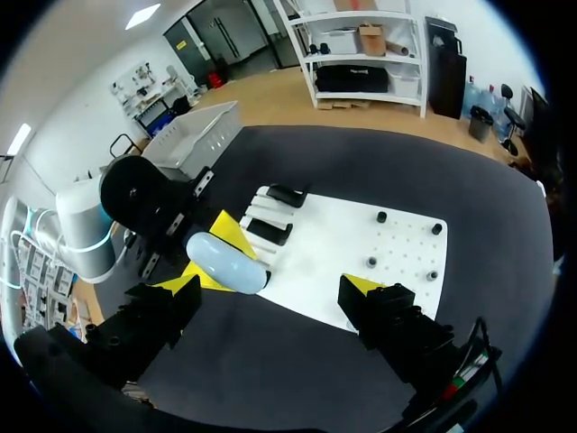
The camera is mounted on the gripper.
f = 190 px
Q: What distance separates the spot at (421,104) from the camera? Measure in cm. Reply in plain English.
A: The range from the camera to the spot at (421,104) is 115.1 centimetres.
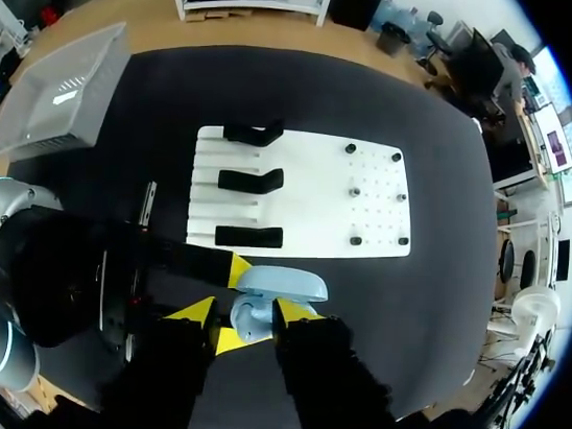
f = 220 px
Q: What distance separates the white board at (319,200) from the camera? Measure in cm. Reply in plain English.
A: The range from the camera to the white board at (319,200) is 26.6 centimetres.
